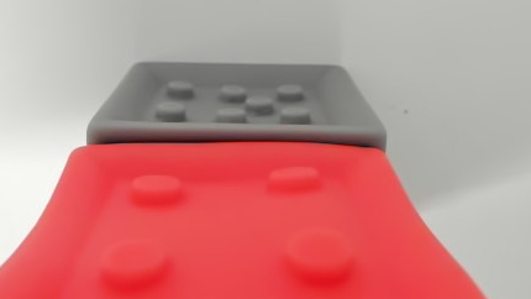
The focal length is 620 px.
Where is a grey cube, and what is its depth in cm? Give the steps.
Position in the image: (263, 101)
Edges: (106, 102), (369, 107)
Size in pixels = √((369 − 106)² + (107 − 102)²) = 263 px
True size ≈ 5.0 cm
Distance = focal length × true size / size in pixels = 620 × 5.0 / 263 = 11.8 cm
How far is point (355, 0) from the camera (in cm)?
15.5
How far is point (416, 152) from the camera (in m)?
0.166
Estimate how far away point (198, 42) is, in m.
0.159
